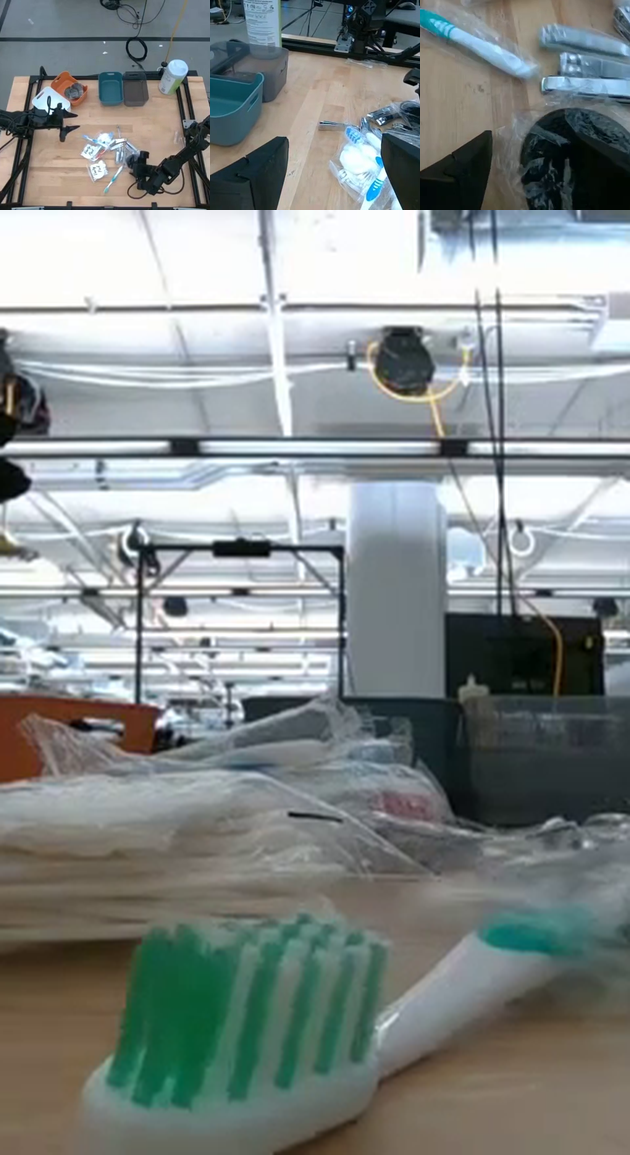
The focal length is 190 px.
To be level with the silver clippers at (595, 73), the gripper must still advance 0.022 m.
Centering the claw on the silver clippers at (595, 73) means moving it 0.042 m to the right and 0.033 m up.
Measured left/right from the fingertips, the wrapped dark disc at (551, 153) sits 0.008 m to the right.
